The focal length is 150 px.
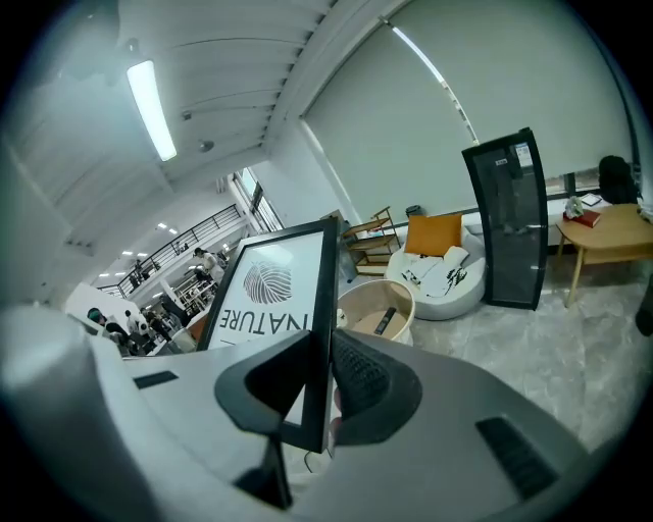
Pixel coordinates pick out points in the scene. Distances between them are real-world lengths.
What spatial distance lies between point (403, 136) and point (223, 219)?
26.839 ft

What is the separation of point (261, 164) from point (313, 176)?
1.841 meters

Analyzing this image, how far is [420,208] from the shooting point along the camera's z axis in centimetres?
151.0

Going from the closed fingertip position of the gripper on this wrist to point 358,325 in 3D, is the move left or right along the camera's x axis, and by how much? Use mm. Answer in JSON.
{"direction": "right", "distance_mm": 276}

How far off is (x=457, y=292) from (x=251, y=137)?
11.410 feet

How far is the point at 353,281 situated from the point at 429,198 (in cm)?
145.8

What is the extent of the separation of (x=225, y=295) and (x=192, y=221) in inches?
349.65

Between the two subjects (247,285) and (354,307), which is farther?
(354,307)

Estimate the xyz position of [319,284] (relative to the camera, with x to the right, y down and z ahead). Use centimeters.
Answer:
(-0.4, 2.4, 12.8)

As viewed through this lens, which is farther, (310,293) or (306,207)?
(306,207)

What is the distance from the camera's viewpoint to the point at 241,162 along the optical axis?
242.1 centimetres

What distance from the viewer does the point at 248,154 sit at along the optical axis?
2.474 m

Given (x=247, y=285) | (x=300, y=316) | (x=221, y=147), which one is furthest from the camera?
(x=221, y=147)

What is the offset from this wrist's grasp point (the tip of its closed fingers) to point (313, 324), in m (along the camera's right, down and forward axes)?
(-0.002, 0.001, 0.008)

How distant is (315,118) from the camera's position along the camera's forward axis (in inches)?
70.78

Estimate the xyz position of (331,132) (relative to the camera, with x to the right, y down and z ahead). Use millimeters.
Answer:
(84, -1723, 1796)

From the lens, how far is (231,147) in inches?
81.78

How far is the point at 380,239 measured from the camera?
187.2 cm

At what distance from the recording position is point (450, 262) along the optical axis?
1.076 meters

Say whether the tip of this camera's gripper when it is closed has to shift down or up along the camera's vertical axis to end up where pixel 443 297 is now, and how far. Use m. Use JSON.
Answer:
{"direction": "down", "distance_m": 0.246}

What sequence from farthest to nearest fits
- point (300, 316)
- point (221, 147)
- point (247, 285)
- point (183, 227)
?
point (183, 227) > point (221, 147) > point (247, 285) > point (300, 316)

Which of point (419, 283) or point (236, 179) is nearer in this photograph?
point (419, 283)

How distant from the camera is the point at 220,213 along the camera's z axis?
6790 millimetres

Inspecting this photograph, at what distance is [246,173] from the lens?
5.005 m

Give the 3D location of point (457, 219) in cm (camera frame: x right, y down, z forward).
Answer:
(114.4, -31.5, 107.1)

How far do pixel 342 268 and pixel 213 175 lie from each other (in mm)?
2724

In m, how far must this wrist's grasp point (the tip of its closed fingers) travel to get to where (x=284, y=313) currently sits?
0.034
